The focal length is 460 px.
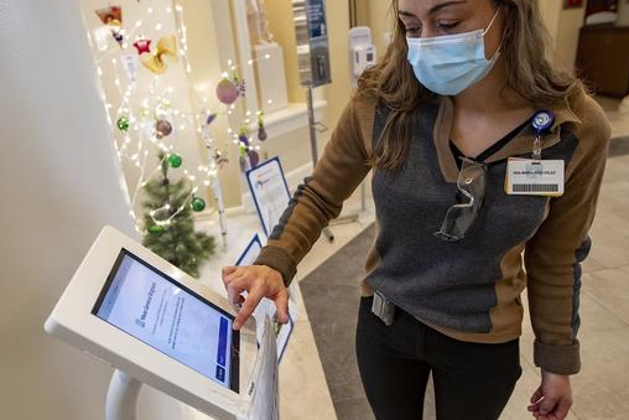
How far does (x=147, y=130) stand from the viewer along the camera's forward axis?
2.87 metres

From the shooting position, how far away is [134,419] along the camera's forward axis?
26.2 inches

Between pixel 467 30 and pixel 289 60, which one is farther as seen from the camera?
pixel 289 60

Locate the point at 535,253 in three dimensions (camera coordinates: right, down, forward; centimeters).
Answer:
(45, 9, 98)

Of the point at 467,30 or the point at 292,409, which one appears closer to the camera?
the point at 467,30

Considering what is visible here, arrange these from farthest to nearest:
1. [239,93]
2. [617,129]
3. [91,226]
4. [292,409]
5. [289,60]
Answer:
[617,129], [289,60], [239,93], [292,409], [91,226]

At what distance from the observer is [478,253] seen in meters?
0.91

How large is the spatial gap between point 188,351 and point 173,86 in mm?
2989

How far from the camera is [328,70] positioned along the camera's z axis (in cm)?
336

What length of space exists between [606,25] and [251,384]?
9.11 metres

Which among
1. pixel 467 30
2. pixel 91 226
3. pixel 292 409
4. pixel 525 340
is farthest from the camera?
pixel 525 340

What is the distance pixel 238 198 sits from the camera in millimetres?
3760

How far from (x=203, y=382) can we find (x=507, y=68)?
29.7 inches

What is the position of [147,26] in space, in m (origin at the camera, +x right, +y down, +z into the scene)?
(-1.14, -1.25, 3.12)

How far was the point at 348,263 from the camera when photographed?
10.2ft

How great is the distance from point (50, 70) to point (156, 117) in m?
2.00

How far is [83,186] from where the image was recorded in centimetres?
98

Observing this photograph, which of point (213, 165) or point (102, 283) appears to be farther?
point (213, 165)

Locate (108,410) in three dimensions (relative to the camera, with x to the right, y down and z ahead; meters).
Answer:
(-0.29, 0.29, 0.64)

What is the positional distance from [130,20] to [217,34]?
1.89 ft

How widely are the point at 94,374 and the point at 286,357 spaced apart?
1.34m

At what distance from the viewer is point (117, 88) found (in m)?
2.93

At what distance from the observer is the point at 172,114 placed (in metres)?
3.21
